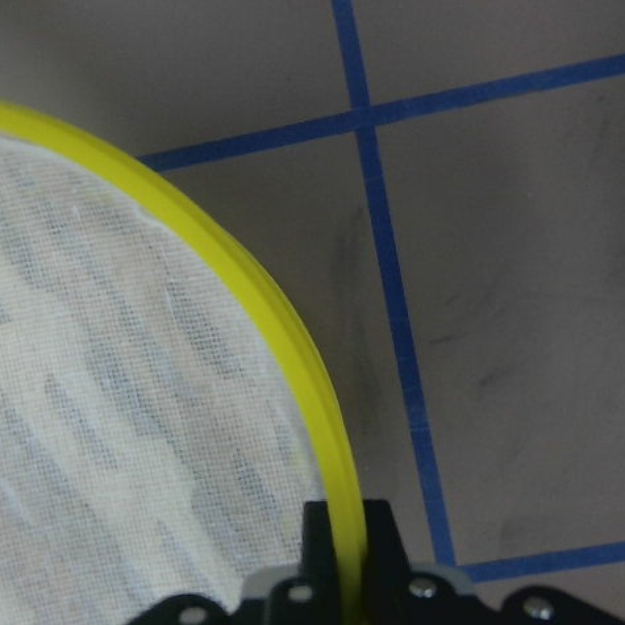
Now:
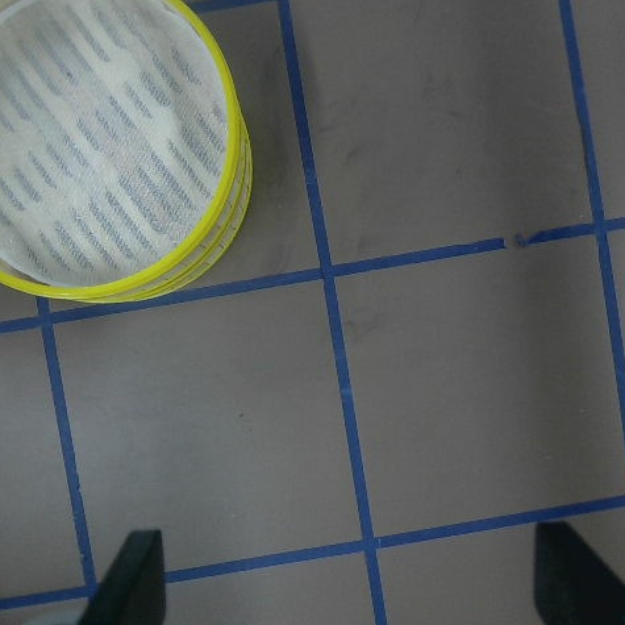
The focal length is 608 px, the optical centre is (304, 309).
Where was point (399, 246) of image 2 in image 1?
[573, 536]
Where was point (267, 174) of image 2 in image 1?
[345, 416]
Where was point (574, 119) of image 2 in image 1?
out of view
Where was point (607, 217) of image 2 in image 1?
out of view
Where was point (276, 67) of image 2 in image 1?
[357, 242]
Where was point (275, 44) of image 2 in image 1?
[354, 203]
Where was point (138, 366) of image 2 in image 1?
out of view
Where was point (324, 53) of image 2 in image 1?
[436, 215]
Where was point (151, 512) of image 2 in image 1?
out of view
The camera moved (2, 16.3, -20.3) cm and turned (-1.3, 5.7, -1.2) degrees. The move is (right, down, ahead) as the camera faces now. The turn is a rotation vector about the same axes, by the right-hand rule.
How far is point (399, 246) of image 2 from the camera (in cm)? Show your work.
In image 1: (573, 536)
Lens distortion: small
With the camera's turn undone = (573, 536) rotated by (1.3, -5.7, 1.2) degrees = (497, 517)
Disparity in y = 517 - 246 = 271 px
Pixels from centre = 517 - 309 = 208 px
Depth = (focal length · move down - pixels from centre · move ahead) / disparity = (608 · 16.3 - 208 · (-20.3)) / 271 = (9910.4 - (-4222.4)) / 271 = 14132.8 / 271 = 52.2 cm
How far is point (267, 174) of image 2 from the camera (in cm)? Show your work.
In image 1: (345, 416)
Lens distortion: small
With the camera's turn undone = (345, 416) rotated by (1.3, -5.7, 1.2) degrees = (282, 402)
Disparity in y = 402 - 174 = 228 px
Pixels from centre = 402 - 309 = 93 px
Depth = (focal length · move down - pixels from centre · move ahead) / disparity = (608 · 16.3 - 93 · (-20.3)) / 228 = (9910.4 - (-1887.9)) / 228 = 11798.3 / 228 = 51.7 cm
